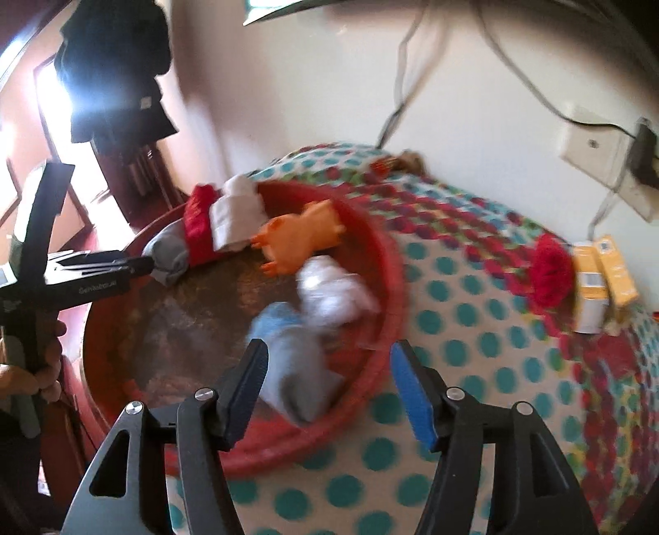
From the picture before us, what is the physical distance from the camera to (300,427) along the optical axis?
0.120 metres

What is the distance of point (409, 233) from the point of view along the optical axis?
27.4 cm

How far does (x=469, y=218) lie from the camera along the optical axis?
0.290 metres

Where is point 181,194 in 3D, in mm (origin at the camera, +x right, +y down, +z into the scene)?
(-1153, -670, 1668)

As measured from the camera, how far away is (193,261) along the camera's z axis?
247mm

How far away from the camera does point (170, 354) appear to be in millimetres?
188

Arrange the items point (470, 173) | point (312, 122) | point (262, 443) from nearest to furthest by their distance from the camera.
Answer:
point (262, 443)
point (470, 173)
point (312, 122)

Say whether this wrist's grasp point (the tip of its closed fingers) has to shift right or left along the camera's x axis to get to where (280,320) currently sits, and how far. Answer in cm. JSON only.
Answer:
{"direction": "left", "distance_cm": 3.2}

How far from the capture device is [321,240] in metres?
0.233

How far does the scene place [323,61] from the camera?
344 millimetres

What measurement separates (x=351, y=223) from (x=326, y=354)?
5.45 inches

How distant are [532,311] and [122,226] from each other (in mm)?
2515

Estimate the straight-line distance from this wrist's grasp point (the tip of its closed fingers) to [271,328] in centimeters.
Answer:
4.4

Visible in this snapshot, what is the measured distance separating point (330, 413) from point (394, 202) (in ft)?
0.915

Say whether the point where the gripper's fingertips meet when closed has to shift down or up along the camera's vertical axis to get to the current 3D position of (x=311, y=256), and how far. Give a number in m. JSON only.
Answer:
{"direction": "up", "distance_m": 0.058}

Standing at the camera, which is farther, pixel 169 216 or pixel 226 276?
pixel 169 216

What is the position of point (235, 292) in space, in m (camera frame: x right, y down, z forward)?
(-0.090, 0.013, 0.233)

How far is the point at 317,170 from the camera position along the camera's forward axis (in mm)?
364

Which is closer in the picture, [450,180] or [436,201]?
[436,201]

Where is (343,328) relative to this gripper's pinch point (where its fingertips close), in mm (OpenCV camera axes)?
(11, 2, 67)

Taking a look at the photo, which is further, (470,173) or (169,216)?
(470,173)

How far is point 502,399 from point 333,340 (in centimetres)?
14.5

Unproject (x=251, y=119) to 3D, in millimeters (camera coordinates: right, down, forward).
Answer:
(-219, -455, 589)

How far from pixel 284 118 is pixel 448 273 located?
1.708 ft

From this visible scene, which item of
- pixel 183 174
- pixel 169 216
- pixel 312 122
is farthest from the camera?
pixel 183 174

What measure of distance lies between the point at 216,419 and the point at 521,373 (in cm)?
21.5

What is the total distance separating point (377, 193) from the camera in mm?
331
